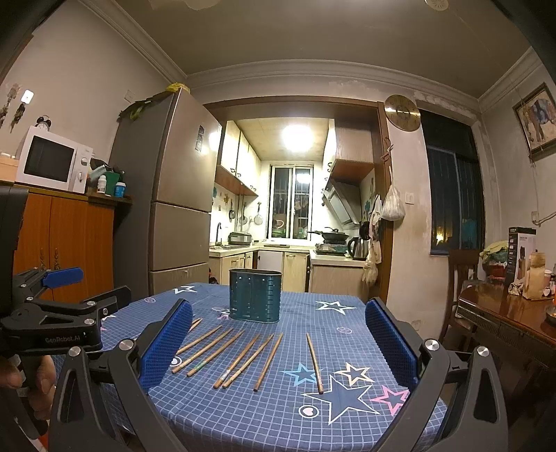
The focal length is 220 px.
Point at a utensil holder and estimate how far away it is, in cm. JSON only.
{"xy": [255, 296], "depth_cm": 56.4}
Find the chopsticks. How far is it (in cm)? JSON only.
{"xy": [240, 358], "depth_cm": 35.5}
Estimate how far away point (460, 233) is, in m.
1.393
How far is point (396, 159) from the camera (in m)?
1.388
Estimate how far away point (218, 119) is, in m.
1.823
